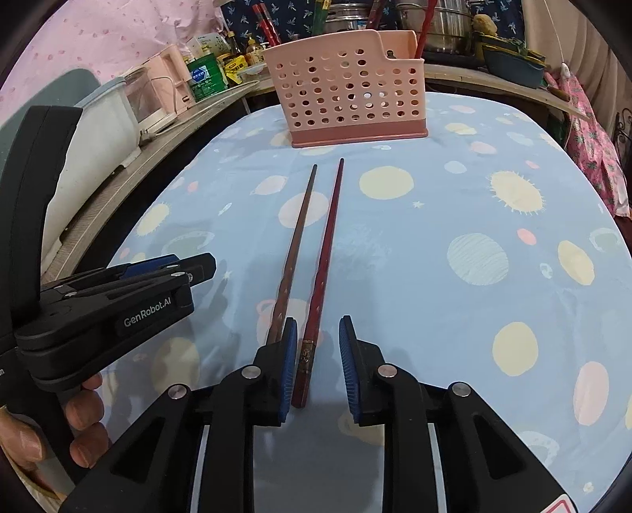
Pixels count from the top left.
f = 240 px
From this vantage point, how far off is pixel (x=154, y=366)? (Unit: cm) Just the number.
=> 15.3
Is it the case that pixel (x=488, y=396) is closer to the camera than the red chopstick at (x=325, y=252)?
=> yep
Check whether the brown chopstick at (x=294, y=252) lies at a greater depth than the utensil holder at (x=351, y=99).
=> nope
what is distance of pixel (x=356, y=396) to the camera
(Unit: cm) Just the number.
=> 7.1
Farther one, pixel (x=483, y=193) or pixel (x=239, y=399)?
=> pixel (x=483, y=193)
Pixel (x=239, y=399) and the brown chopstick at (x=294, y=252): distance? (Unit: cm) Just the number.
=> 13.6
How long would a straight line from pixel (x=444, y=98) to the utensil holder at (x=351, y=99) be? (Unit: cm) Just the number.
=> 28.0
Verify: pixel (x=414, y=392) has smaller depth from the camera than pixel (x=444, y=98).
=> yep
